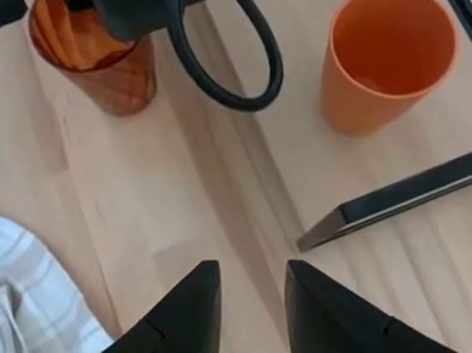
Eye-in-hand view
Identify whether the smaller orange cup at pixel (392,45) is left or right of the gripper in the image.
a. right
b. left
a

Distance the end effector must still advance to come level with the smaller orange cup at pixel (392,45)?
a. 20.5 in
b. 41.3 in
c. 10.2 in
c

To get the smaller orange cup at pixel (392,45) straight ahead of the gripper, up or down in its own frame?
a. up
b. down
a

